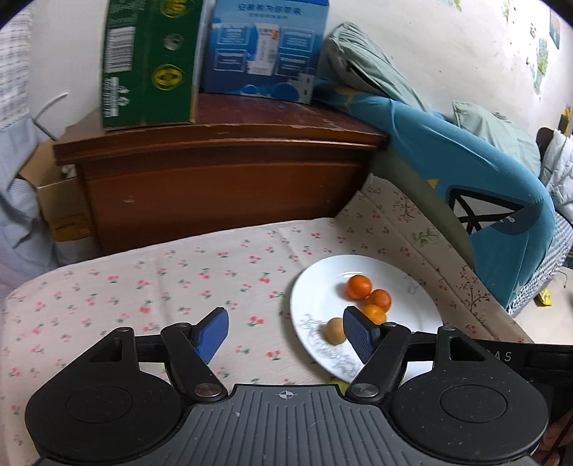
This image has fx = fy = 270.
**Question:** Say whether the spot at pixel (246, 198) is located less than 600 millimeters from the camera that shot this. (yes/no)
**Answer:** Yes.

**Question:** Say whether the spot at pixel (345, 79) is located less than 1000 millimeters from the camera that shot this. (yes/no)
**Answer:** Yes.

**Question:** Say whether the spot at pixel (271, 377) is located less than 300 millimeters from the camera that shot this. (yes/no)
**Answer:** Yes.

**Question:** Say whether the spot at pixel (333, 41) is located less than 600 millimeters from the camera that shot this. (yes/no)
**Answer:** Yes.

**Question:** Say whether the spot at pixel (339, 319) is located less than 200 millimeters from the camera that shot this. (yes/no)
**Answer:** No.

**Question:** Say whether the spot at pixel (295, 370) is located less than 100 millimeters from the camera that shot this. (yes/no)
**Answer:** No.

